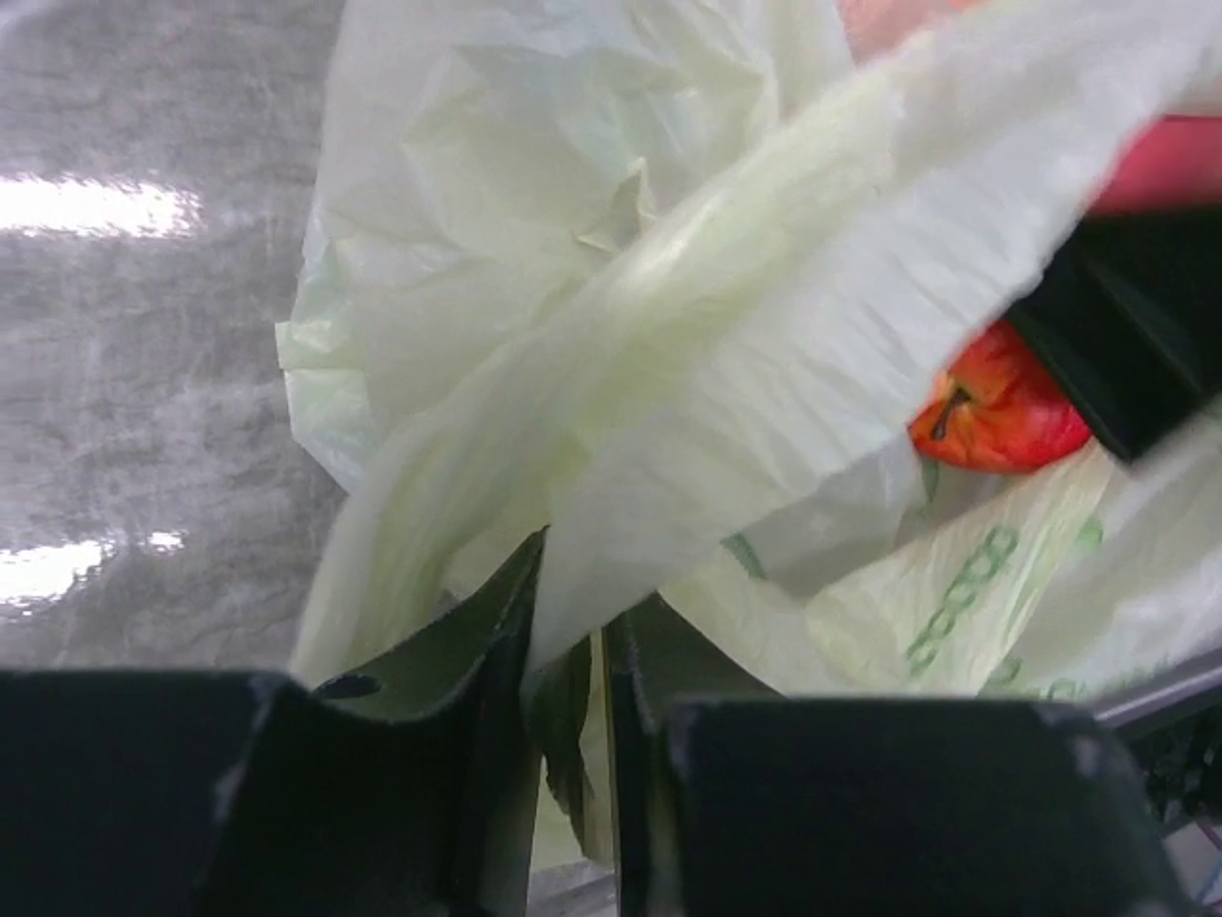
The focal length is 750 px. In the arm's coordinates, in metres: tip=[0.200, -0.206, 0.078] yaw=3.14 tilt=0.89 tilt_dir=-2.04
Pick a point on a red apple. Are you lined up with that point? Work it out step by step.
Red apple: at (993, 409)
Going straight down, the gripper lands at: (473, 501)
Offset right in the image ~ 0.151 m
Offset up in the image ~ 0.026 m
Image right, in the arm's axes = (cos(yaw), sin(yaw)) = (cos(3.14), sin(3.14)) = (-1.000, 0.002)
Image up, in the arm's axes = (-sin(yaw), cos(yaw)) = (-0.002, -1.000)
Move = offset right * image right + offset up * image up = 0.151 * (-1.000, 0.002) + 0.026 * (-0.002, -1.000) = (-0.151, -0.026) m
Target = tip + move = (0.200, -0.206) + (-0.151, -0.026) = (0.049, -0.232) m
Length of the move = sqrt((-0.151)**2 + (-0.026)**2) = 0.153 m
Lined up (within 0.02 m)? 0.153 >= 0.02, so no
